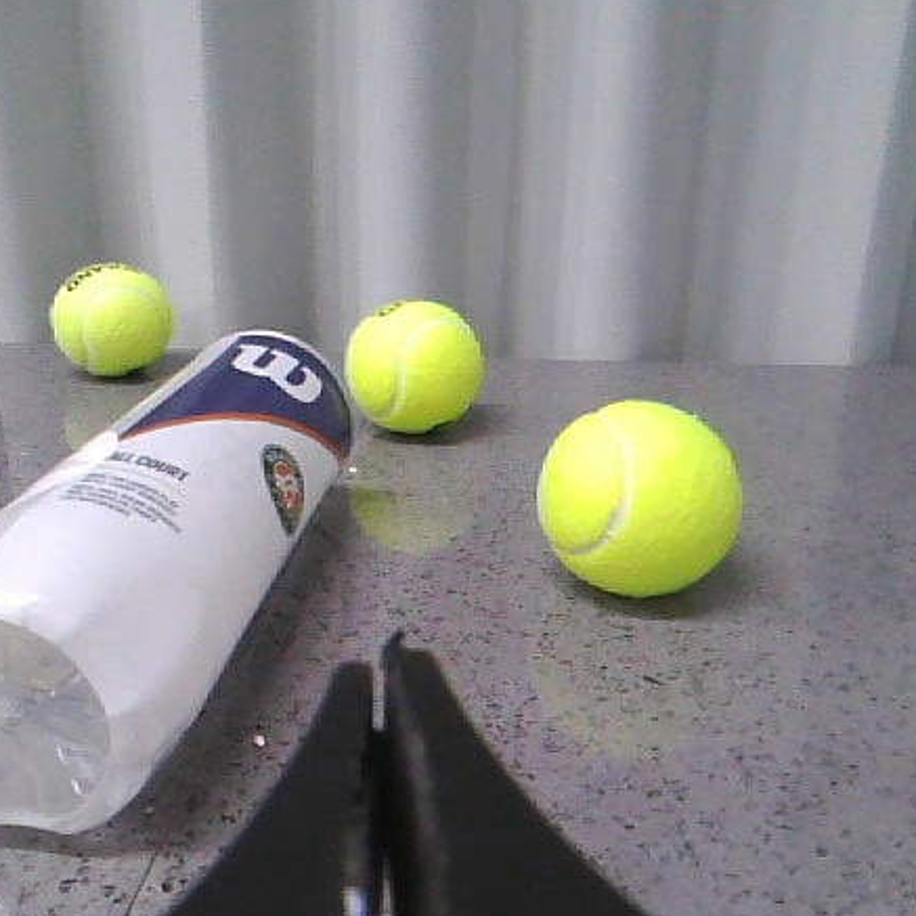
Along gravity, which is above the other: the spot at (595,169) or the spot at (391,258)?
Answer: The spot at (595,169).
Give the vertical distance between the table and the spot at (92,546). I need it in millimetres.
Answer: 65 millimeters.
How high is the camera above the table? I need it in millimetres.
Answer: 170 millimeters.
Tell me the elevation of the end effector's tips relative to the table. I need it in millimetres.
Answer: 100 millimeters.
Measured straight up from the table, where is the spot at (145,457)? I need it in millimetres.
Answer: 70 millimeters.
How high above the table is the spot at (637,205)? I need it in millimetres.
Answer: 92 millimeters.
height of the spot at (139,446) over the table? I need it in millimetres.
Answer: 71 millimeters.
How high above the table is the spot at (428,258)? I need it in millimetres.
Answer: 59 millimeters.
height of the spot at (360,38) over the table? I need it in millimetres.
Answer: 187 millimeters.
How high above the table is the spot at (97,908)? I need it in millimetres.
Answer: 0 millimeters.
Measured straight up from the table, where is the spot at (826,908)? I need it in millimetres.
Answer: 0 millimeters.
